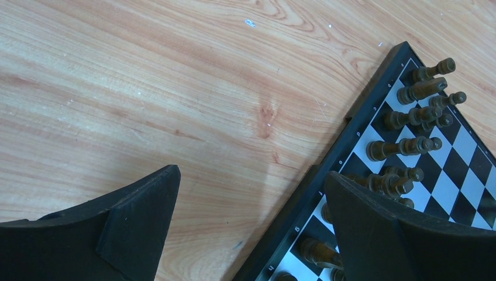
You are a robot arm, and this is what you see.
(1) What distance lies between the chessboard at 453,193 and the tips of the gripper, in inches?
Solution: 8.9
